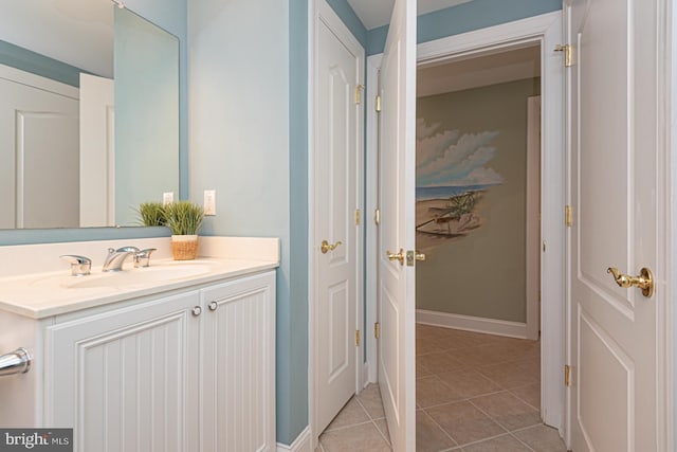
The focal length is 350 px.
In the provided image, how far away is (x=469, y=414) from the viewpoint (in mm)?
1936

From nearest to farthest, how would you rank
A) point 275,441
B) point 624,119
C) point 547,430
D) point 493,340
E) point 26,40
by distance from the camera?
point 624,119 < point 26,40 < point 275,441 < point 547,430 < point 493,340

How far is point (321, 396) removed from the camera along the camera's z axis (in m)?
1.74

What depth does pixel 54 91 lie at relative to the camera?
125 cm

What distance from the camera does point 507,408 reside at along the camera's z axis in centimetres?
200

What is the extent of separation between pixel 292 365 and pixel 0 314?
3.29ft

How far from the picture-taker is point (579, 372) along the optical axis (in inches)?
57.5

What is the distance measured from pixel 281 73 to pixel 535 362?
8.83 feet

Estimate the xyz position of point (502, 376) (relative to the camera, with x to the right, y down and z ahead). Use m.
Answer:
(1.15, 1.05, 2.41)

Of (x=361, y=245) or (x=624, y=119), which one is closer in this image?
(x=624, y=119)

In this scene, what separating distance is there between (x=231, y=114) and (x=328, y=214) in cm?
67

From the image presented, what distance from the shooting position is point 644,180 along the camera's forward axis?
0.85m

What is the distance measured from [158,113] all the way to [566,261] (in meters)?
2.05

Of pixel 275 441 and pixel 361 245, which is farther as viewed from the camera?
pixel 361 245

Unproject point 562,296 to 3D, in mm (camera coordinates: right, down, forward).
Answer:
(1154, 365, 1779)

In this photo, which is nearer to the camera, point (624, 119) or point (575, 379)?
point (624, 119)

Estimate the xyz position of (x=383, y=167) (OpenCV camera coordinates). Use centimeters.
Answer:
(27, -35, 205)

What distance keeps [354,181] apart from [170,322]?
1.39m

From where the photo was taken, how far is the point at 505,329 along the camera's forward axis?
3.22 meters

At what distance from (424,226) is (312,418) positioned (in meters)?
2.41

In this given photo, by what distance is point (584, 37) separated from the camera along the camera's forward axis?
1.38 m

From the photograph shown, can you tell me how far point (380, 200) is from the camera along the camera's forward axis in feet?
7.20

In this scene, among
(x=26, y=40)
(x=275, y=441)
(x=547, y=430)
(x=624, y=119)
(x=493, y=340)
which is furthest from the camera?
(x=493, y=340)
